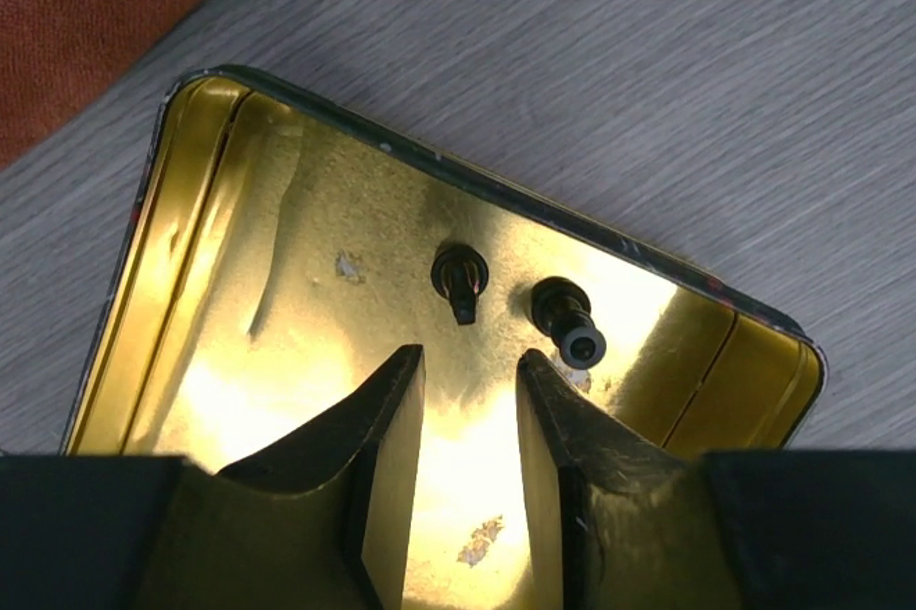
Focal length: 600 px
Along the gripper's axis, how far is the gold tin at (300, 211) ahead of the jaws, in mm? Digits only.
52
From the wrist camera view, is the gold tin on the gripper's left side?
Yep.
